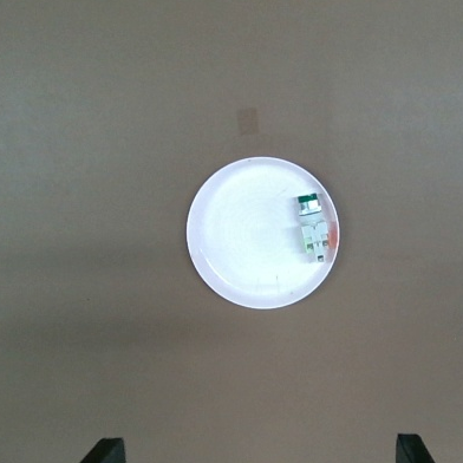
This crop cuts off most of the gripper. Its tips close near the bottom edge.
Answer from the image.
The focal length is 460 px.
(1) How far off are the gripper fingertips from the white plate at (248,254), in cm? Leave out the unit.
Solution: 42.1
